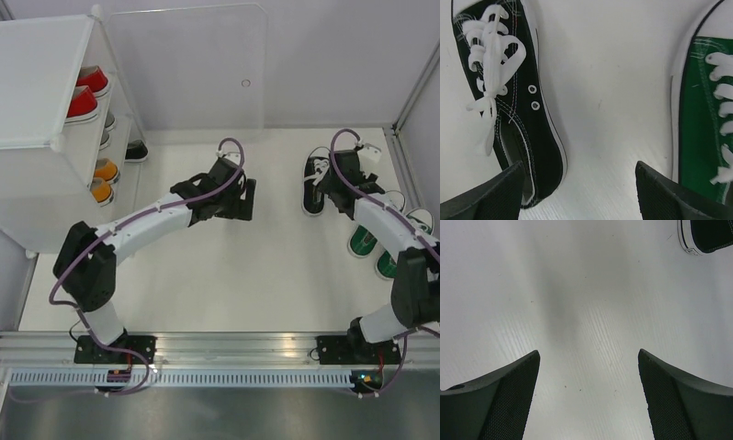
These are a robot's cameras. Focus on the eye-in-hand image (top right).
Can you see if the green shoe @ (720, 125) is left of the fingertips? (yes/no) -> No.
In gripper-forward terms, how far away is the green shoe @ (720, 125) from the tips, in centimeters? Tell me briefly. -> The along-axis distance from the fingertips to the green shoe @ (720, 125) works out to 5.4 centimeters.
